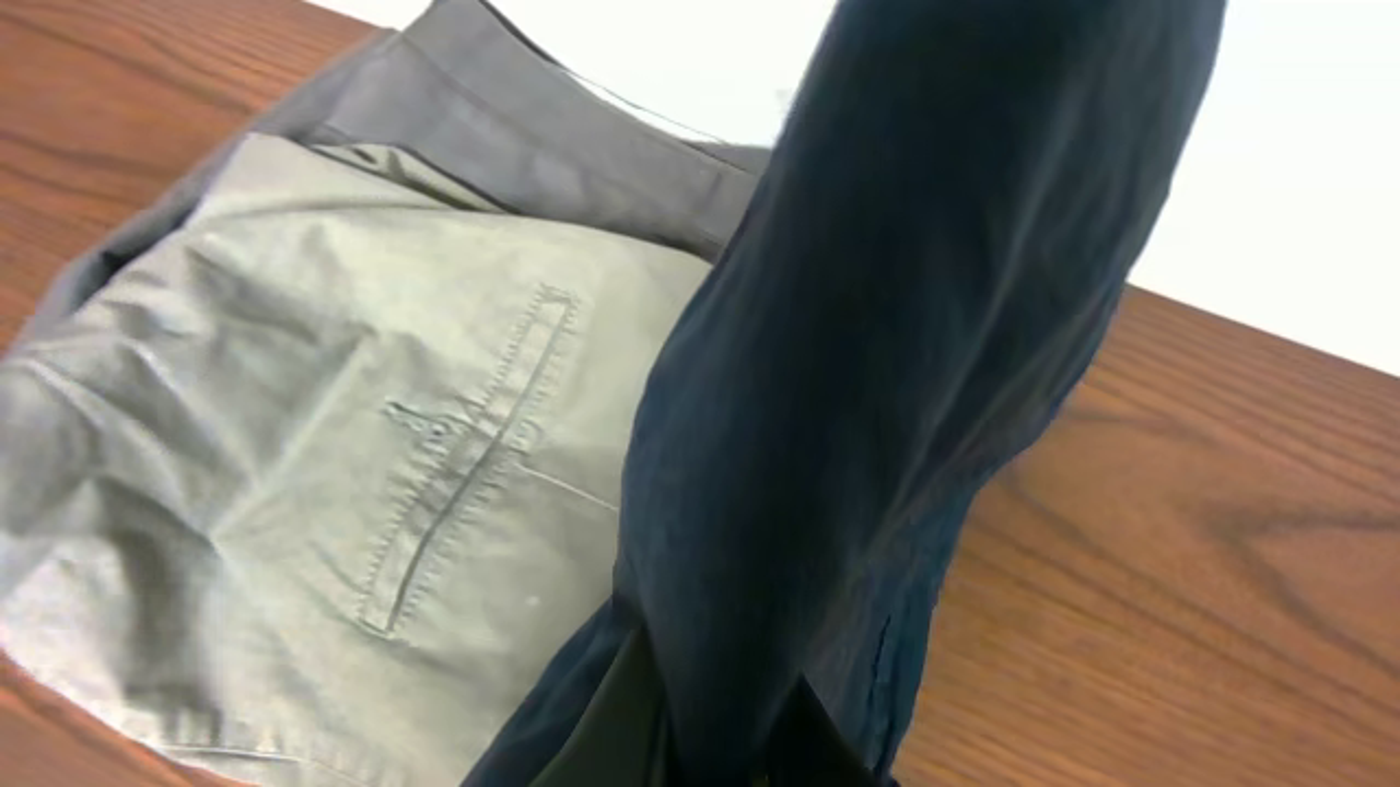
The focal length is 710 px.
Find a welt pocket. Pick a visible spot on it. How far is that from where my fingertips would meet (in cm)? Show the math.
Where the fingertips would meet: at (698, 646), depth: about 9.5 cm
Welt pocket: at (464, 440), depth: about 25.2 cm
Forward = object depth - fingertip depth = 25.2 - 9.5 = 15.7 cm
Right of the fingertips: about -8.5 cm
Down from the fingertips: about -1.8 cm
Distance = sqrt(forward^2 + right^2 + down^2) = sqrt(15.7^2 + (-8.5)^2 + (-1.8)^2) = 17.9 cm
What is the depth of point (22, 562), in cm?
21.1
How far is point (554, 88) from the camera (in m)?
0.328
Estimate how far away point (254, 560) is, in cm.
23.8
